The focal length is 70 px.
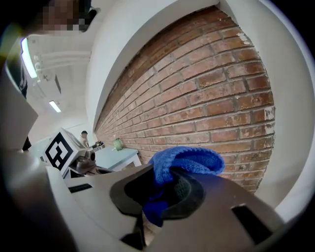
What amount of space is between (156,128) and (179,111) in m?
0.181

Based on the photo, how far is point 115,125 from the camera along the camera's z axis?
2.861 ft

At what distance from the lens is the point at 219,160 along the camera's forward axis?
9.4 cm

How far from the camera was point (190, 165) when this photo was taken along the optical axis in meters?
0.094

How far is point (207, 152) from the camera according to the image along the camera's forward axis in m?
0.099

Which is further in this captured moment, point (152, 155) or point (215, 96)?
point (152, 155)

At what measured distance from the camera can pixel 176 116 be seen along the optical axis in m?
0.360

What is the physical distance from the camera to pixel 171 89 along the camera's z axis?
1.100 feet

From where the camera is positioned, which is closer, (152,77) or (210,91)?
(210,91)

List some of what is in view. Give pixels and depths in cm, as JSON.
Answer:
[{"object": "cloth", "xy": [186, 165], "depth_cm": 9.4}]

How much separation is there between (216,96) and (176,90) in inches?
6.91

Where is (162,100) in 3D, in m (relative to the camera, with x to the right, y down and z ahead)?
(0.017, -0.136, 0.382)

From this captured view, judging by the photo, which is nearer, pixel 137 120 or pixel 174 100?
pixel 174 100

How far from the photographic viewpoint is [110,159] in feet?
2.062

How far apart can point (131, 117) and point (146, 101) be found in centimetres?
22.1

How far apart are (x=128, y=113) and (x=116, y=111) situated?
25.9 cm

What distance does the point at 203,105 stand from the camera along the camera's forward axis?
0.895 feet

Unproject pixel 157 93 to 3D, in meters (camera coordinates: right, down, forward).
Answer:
(-0.009, -0.180, 0.387)
